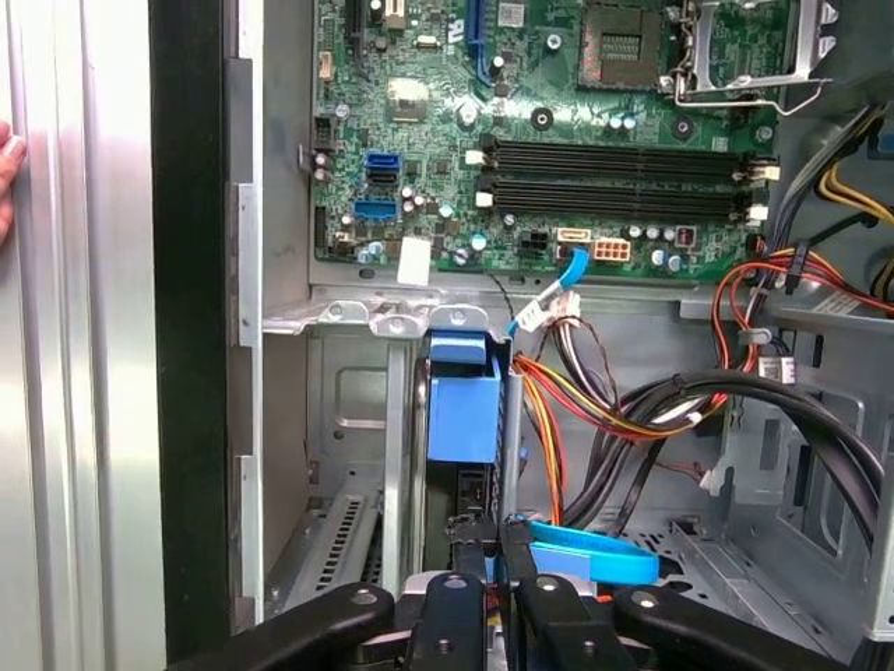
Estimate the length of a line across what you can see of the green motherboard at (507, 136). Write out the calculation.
Actual size: about 24.5 cm
Edges: (315, 132), (773, 142)
Size in pixels = sqrt((773 - 315)^2 + (142 - 132)^2) = 458 px
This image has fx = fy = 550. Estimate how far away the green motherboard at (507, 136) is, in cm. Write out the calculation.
Depth = focal length * actual size / size in pixels = 550 * 24.5 / 458 = 29.4 cm
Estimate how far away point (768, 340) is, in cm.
27.4
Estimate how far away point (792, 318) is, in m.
0.27
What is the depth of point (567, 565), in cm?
16.3
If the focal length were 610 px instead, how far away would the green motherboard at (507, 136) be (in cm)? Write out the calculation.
Depth = focal length * actual size / size in pixels = 610 * 24.5 / 458 = 32.6 cm
